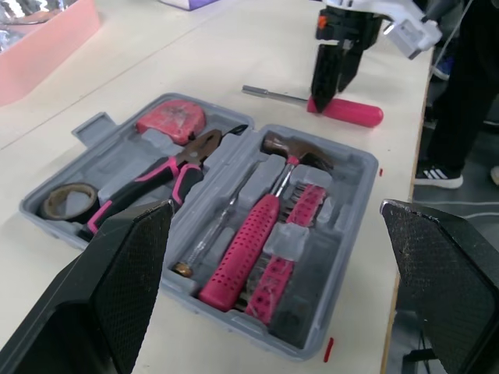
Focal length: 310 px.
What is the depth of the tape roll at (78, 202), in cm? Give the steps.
Physical span ≈ 4.3 cm
Endpoints: (45, 199), (99, 204)
Apparent span = √((99 - 45)² + (204 - 199)²) = 54 px
Depth = focal length · physical span / apparent span = 310 · 4.3 / 54 = 24.7 cm
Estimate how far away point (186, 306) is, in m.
0.193
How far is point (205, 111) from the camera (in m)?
0.336
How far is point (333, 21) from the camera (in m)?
0.301
